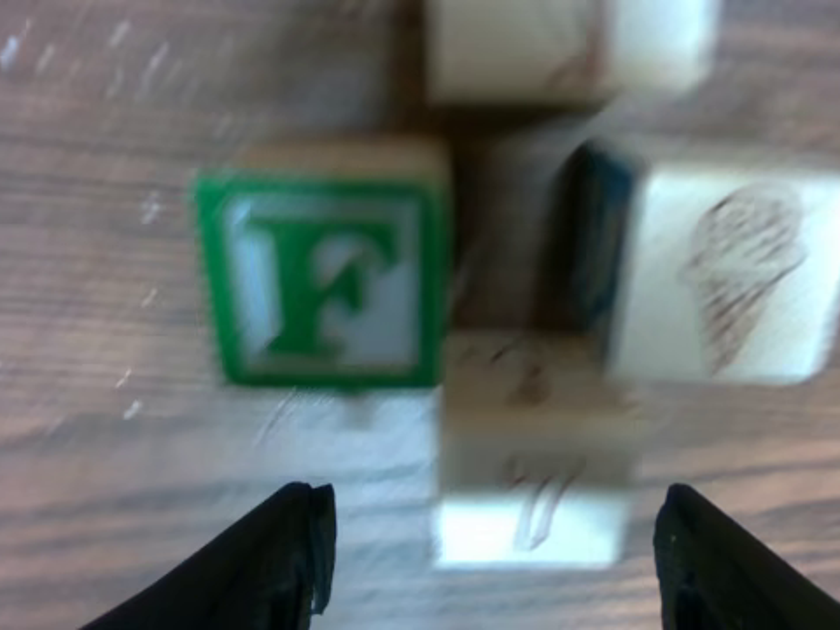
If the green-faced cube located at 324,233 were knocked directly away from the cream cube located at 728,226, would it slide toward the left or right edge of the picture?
left
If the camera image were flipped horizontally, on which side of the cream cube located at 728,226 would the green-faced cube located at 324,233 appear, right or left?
right
